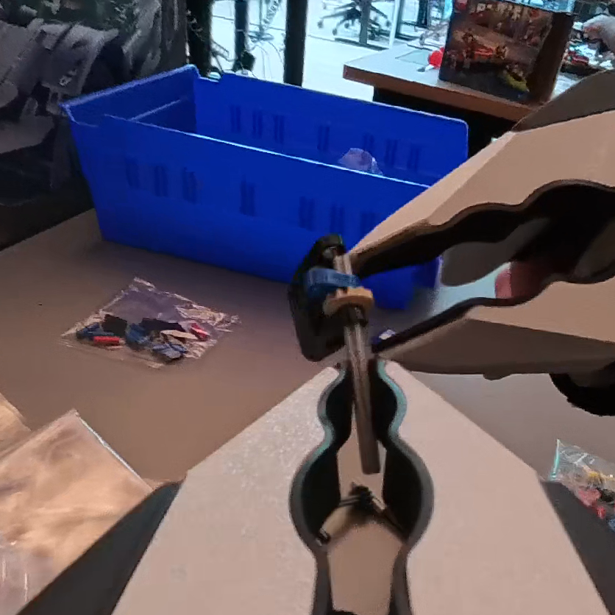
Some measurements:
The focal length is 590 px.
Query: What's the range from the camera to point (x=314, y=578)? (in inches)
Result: 2.8 inches
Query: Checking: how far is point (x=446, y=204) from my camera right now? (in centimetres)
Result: 16.0 centimetres
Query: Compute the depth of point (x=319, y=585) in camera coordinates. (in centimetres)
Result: 7.1 centimetres
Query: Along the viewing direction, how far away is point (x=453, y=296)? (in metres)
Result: 0.513 metres
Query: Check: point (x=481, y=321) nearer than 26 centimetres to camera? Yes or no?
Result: yes
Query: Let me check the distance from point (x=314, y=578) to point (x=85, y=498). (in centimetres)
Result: 20.7 centimetres
